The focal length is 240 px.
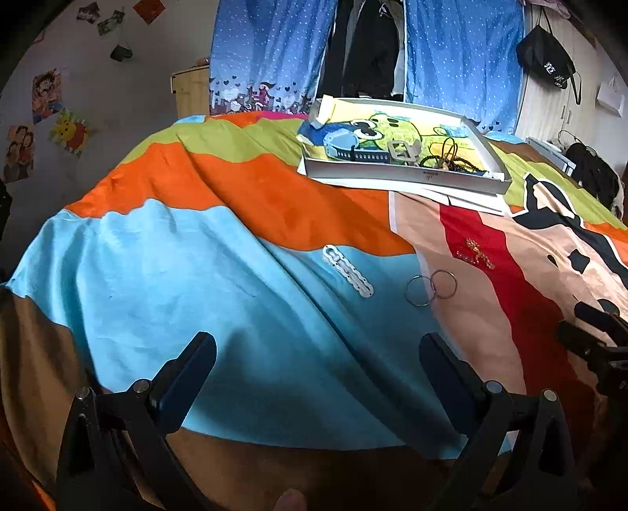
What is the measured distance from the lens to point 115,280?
0.164 meters

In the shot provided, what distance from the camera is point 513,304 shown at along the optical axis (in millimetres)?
192

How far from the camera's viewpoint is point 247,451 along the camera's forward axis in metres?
0.093

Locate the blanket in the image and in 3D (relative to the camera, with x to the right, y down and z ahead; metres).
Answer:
(165, 275), at (-0.117, 0.008, 0.162)

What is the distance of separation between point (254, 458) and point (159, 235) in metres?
0.198

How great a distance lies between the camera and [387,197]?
0.320 metres

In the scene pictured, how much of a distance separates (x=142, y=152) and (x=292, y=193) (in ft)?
1.171

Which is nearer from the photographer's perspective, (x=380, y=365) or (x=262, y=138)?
(x=380, y=365)

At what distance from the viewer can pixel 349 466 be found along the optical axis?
0.321 ft

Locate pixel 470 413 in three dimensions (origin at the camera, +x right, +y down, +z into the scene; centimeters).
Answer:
(5.0, 4.8, 5.5)

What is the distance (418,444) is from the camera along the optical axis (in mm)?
111

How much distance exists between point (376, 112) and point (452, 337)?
0.473m

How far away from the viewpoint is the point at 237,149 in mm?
383

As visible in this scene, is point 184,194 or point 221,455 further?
point 184,194

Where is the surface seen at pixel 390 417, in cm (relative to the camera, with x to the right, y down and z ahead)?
(4.8, 9.7, 12.6)

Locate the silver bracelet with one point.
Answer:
[347, 271]

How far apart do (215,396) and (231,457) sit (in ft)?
0.118

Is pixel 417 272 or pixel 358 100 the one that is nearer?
pixel 417 272

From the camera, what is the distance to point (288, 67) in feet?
2.804
